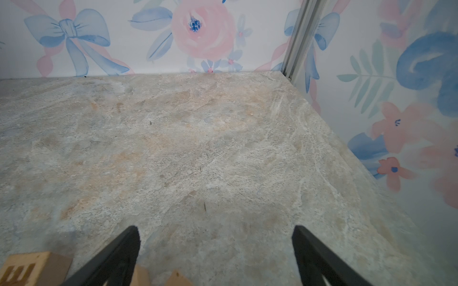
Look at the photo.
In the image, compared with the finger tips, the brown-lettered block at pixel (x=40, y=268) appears lower.
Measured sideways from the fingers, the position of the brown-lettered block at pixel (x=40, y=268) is 13 centimetres to the left.
